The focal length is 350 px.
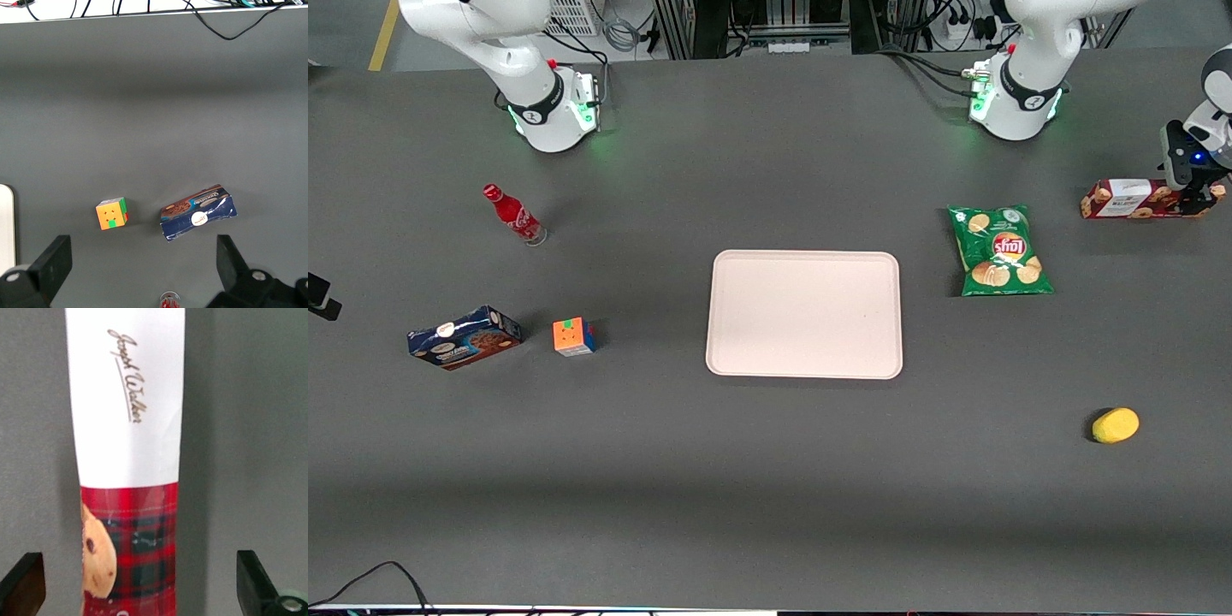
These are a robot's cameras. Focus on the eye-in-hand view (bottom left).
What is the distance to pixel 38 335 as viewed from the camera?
0.587ft

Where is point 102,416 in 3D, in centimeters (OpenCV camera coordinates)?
(-1.6, -1.5, 11.1)

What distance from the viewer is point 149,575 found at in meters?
0.12

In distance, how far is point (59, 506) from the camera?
0.20 metres

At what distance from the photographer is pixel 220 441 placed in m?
0.20

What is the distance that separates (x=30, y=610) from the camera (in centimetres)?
13.9

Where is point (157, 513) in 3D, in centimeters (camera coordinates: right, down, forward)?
(0.1, 1.7, 11.8)

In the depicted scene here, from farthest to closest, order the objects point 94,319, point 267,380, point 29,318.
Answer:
point 267,380
point 29,318
point 94,319

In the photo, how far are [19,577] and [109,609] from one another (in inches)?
1.40

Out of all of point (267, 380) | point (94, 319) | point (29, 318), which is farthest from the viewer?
point (267, 380)

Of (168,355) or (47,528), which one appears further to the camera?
(47,528)

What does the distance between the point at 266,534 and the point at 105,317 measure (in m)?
0.17

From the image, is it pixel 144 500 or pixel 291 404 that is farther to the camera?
pixel 291 404

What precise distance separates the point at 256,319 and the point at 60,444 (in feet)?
0.42

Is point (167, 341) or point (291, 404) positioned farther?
point (291, 404)

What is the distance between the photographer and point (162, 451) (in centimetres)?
11.5

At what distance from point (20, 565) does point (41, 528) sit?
0.06 meters

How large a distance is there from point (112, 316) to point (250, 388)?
11.6cm

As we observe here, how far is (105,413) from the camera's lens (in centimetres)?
11.0

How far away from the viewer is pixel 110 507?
11.6cm

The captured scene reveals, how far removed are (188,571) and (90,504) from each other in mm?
117

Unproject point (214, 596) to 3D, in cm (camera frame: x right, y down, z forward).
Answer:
(3.7, 8.3, 21.9)

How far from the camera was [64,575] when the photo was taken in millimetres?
205
